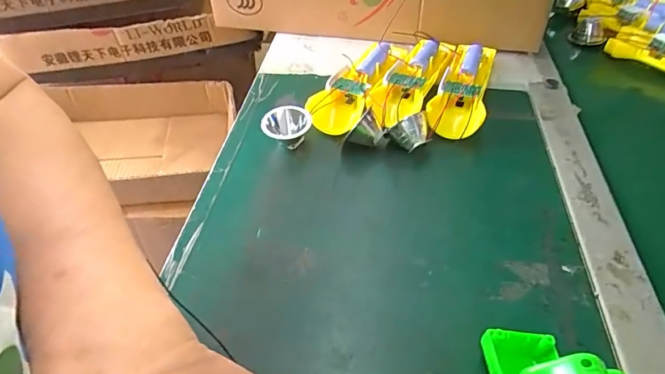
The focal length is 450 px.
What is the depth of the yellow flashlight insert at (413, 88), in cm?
46.0
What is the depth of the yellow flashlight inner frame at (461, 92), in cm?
45.5
